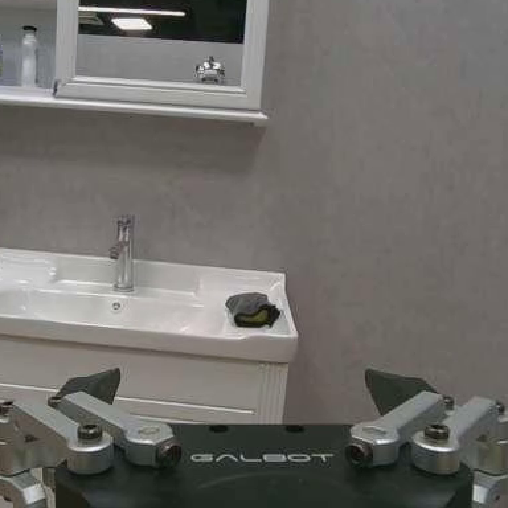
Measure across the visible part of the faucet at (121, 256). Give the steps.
True size ≈ 18.6 cm
Opposite edges: (121, 216), (121, 291)
Size in pixels = 291 - 216 = 75 px
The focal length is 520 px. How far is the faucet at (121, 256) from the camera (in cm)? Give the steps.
Depth = focal length · true size / size in pixels = 520 · 18.6 / 75 = 129.0 cm
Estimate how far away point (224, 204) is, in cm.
129.5
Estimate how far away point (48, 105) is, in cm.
118.4
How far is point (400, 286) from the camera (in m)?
1.291
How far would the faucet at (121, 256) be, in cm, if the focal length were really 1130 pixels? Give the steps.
Depth = focal length · true size / size in pixels = 1130 · 18.6 / 75 = 280.2 cm
